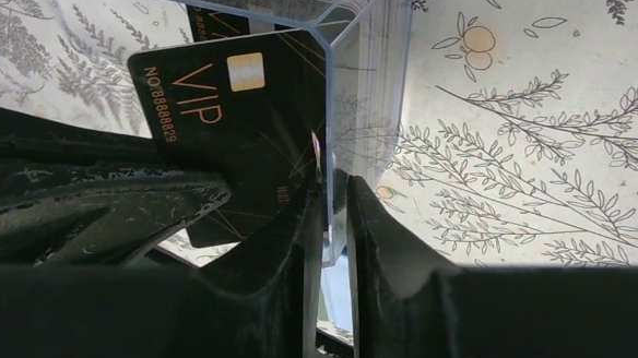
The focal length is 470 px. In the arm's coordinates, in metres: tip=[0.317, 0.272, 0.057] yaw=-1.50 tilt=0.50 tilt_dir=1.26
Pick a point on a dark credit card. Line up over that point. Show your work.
Dark credit card: at (231, 92)
Where the gripper would land: (334, 182)
Error right in the image ≈ -0.024 m
Error up in the image ≈ 0.036 m
Image right, in the arm's axes = (cos(yaw), sin(yaw)) = (cos(-1.50), sin(-1.50)) = (0.071, -0.997)
Image up, in the arm's axes = (-sin(yaw), cos(yaw)) = (0.997, 0.071)
Move = error right × image right + error up × image up = -0.024 × (0.071, -0.997) + 0.036 × (0.997, 0.071) = (0.034, 0.026) m
Target = tip + move = (0.317, 0.272) + (0.034, 0.026) = (0.351, 0.298) m
Distance to move = √(0.034² + 0.026²) = 0.043 m
Lined up before moving (within 0.02 m)? 0.043 ≥ 0.02, so no
